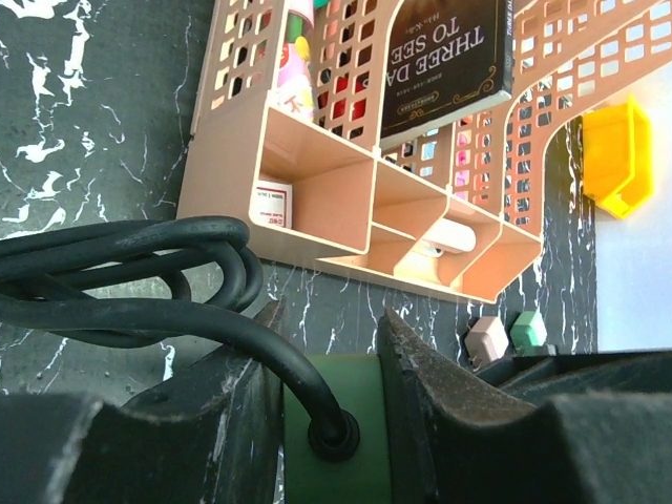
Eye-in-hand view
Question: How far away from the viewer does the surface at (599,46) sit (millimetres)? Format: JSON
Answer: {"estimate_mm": 434}

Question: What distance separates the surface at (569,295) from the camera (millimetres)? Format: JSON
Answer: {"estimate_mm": 703}

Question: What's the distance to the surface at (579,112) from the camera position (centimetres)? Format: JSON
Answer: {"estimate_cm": 43.7}

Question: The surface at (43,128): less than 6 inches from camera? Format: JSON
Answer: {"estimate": false}

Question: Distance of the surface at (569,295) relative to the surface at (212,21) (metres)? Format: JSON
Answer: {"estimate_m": 0.638}

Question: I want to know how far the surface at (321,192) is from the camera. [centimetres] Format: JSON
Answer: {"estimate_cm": 31.2}

